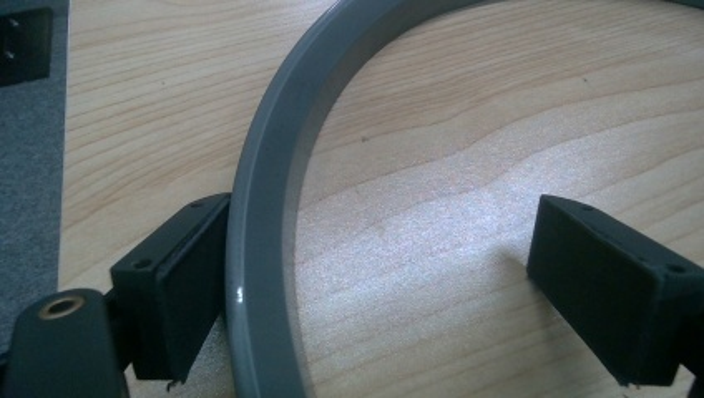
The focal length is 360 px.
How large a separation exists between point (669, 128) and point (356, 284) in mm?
123

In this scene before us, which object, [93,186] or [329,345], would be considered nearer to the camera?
[329,345]

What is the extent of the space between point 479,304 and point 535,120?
0.070m

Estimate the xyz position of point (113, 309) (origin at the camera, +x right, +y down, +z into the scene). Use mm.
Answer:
(-41, 20, 63)

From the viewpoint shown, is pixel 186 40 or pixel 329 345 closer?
pixel 329 345

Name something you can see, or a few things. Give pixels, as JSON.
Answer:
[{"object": "ring", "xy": [266, 206]}]

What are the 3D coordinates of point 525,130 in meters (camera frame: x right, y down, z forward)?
(0.061, -0.024, 0.125)

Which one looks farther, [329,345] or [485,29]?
[485,29]

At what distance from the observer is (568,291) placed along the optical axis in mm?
78

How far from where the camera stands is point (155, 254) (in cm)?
6.4

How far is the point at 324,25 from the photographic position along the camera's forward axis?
0.110 metres

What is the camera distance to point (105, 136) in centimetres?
12.3

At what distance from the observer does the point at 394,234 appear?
0.107 meters

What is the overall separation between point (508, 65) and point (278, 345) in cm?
13.0

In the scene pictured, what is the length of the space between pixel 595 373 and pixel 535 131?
7.6cm

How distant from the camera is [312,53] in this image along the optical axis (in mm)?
105

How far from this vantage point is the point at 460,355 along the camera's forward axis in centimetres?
9.3

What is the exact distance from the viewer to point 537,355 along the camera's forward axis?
0.304 ft
